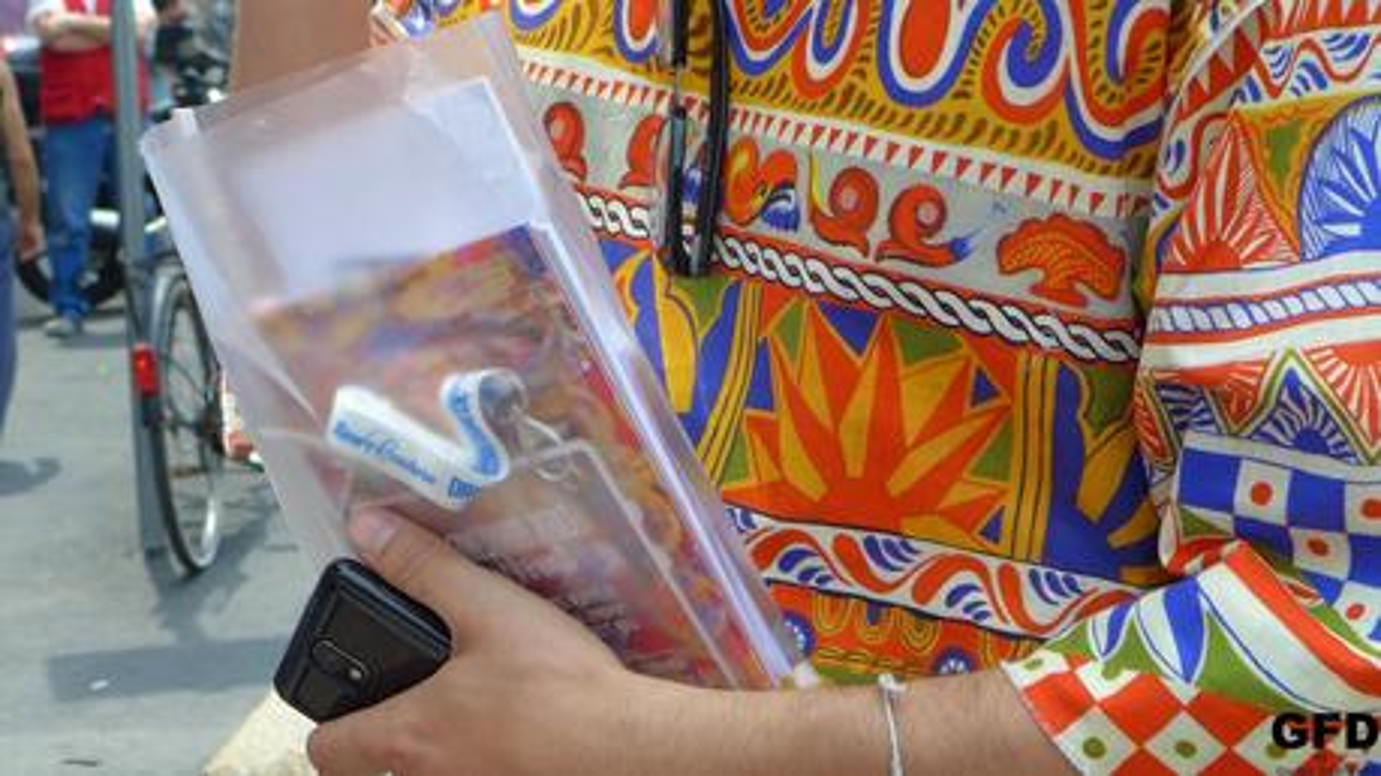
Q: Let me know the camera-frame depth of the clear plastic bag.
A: I'd estimate 4.8 ft.
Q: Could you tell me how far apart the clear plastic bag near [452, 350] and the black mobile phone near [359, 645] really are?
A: It's about 0.5 ft.
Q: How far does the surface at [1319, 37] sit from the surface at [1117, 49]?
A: roughly 0.4 ft
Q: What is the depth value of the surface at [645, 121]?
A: Maybe 5.5 ft.
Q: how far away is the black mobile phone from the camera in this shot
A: It's 5.0 ft away.
